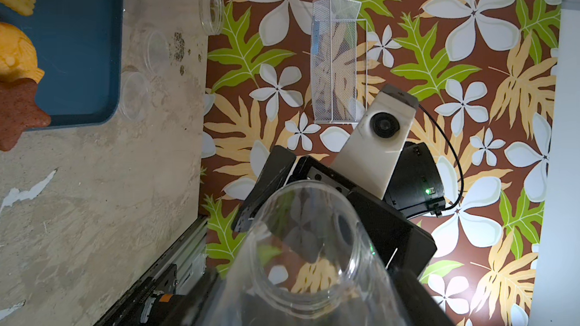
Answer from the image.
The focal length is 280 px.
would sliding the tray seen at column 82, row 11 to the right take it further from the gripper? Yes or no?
no
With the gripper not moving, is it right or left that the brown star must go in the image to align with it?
right
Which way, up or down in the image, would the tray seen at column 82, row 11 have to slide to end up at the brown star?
down
